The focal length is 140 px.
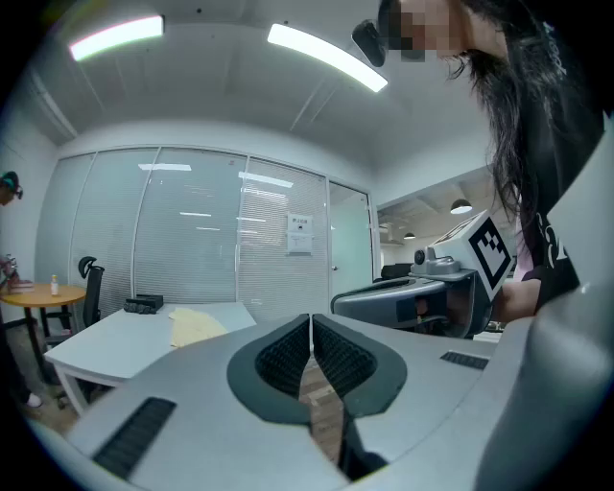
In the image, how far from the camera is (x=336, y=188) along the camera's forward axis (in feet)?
6.845

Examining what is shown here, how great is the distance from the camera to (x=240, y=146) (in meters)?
1.458

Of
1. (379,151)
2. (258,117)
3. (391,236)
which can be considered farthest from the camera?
(391,236)

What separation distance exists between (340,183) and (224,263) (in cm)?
189.7

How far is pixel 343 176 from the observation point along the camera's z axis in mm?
2139

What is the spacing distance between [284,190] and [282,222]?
0.400 metres

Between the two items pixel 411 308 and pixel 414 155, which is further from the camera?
pixel 414 155

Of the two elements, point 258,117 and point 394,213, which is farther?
point 394,213

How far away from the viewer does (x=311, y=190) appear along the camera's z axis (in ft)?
6.013

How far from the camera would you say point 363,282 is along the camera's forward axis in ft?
6.964

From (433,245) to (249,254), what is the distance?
1465mm

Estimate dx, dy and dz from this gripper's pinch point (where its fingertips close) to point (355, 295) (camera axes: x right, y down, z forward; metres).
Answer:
(0.036, -0.006, 0.018)

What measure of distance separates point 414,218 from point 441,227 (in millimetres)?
869

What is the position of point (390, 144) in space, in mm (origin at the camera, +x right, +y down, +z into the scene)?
(1509, -1853, 2115)

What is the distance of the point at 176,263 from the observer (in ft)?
3.529

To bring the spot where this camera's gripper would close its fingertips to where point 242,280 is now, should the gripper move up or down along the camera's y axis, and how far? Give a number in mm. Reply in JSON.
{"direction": "down", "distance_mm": 291}

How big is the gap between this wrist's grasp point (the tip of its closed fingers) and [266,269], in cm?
144.0

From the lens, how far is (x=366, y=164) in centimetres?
247.9

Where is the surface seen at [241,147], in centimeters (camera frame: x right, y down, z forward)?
(-80.3, -119.0, 146.1)

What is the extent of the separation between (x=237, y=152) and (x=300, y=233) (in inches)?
47.86

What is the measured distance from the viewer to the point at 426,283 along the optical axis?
0.111m

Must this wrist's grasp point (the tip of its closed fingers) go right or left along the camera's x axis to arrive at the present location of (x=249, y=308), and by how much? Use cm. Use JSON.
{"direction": "left", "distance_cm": 59.1}

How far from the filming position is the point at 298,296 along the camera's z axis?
1.590m

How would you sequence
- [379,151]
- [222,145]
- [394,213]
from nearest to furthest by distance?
[222,145], [379,151], [394,213]

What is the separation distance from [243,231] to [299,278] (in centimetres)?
79.9

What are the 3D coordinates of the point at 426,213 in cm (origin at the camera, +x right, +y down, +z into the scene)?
(363.3, -99.6, 368.1)

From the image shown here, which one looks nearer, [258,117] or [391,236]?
[258,117]
